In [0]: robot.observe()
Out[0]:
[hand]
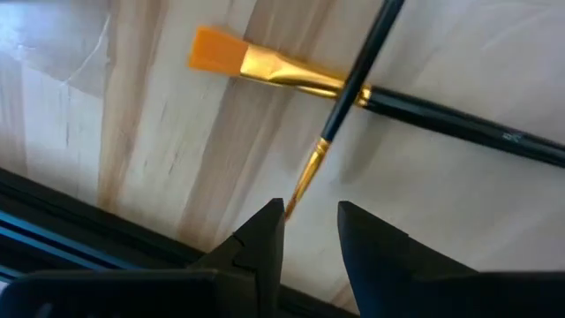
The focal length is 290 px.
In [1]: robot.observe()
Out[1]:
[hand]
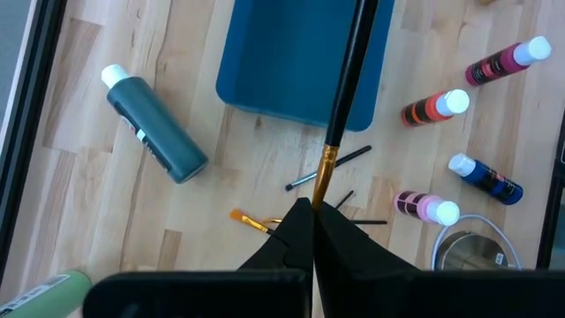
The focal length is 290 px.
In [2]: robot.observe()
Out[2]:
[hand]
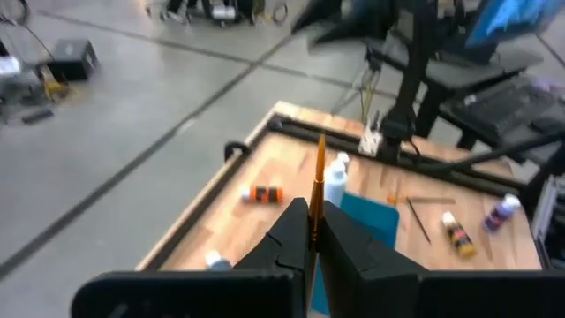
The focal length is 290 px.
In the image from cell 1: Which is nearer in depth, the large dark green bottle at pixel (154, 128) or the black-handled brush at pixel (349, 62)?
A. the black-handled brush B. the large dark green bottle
A
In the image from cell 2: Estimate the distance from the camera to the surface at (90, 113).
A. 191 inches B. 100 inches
B
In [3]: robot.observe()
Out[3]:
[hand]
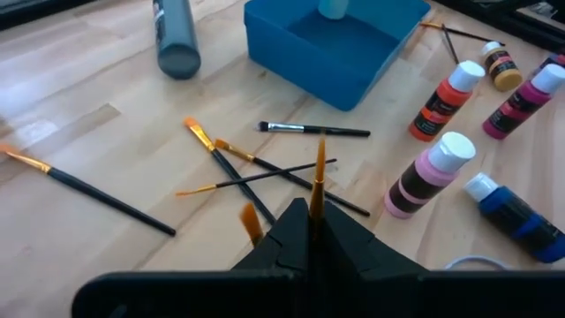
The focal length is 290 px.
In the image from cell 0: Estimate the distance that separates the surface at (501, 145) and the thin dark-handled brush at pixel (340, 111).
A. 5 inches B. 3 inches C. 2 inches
C
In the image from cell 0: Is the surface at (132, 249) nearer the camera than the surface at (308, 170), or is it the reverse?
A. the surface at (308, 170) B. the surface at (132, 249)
A
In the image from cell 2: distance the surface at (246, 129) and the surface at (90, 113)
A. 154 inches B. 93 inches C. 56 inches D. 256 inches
C
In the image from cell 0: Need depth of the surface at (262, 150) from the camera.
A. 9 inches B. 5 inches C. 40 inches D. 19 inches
B
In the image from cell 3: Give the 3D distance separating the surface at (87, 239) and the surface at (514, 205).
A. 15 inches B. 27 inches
A
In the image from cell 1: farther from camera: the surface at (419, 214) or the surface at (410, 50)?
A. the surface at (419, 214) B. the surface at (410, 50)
B
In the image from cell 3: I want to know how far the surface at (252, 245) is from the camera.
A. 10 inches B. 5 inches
A
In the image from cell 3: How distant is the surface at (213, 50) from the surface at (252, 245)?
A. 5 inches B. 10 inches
B
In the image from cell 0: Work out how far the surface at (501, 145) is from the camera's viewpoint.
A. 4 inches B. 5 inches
A
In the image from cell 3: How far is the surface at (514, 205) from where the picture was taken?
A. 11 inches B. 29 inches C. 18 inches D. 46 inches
A
